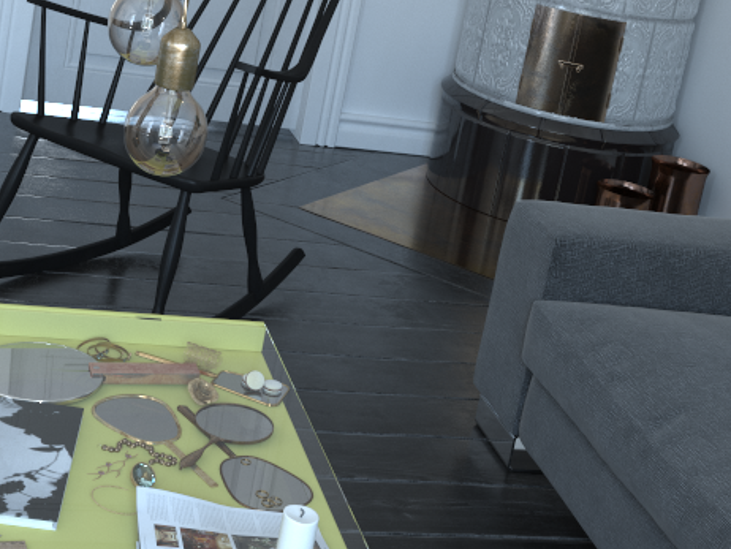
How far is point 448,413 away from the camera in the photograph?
295 cm

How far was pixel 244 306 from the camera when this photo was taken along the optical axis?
10.5 feet

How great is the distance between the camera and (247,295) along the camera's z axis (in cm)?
321

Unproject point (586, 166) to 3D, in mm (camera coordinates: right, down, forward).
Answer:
(657, -320, 4174)

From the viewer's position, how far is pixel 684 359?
7.85 ft

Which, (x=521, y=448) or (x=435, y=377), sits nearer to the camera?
(x=521, y=448)

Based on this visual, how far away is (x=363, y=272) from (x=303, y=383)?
72 cm

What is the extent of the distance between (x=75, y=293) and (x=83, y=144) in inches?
16.9

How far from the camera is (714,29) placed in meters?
4.24

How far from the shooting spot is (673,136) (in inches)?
171

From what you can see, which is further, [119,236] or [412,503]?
[119,236]

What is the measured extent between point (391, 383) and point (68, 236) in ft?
3.12

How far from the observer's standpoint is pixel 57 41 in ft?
14.4

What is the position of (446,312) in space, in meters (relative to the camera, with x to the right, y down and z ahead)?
(0.20, 0.09, 3.47)

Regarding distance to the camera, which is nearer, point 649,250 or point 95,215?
point 649,250

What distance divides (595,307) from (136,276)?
1.20 m

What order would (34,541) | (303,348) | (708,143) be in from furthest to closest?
1. (34,541)
2. (708,143)
3. (303,348)

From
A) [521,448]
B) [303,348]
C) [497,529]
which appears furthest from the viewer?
[303,348]

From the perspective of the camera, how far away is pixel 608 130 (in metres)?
4.17

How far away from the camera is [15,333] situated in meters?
9.96

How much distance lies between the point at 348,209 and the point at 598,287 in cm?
153

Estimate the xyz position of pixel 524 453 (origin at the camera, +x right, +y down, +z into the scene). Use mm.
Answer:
(310, 342, 2834)

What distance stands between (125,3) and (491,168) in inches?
120
